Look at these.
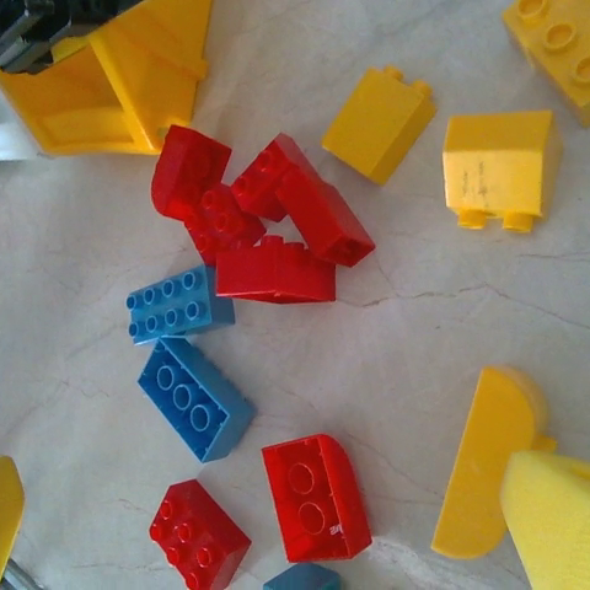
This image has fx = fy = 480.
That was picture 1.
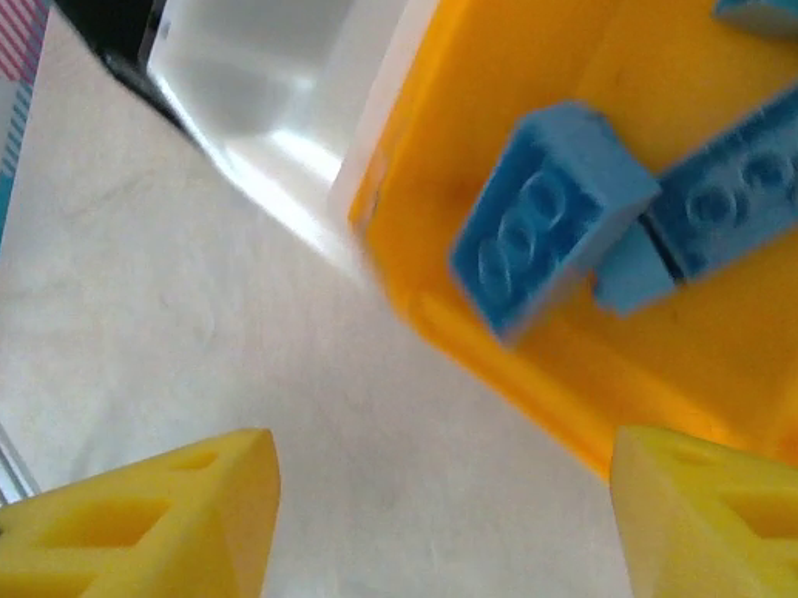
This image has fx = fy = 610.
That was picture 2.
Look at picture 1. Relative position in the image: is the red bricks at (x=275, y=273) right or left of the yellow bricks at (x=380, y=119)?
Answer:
Left
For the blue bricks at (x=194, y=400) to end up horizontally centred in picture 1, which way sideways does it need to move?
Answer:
Right
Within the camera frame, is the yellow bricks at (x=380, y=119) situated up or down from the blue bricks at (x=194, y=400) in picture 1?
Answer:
Up
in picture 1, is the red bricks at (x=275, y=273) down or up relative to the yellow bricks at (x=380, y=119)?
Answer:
Down
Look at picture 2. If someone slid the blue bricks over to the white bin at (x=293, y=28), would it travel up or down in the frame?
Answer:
Up
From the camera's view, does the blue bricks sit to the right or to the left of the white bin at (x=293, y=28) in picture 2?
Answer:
Right
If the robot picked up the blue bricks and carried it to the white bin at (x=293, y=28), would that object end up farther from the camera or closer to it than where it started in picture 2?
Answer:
Farther
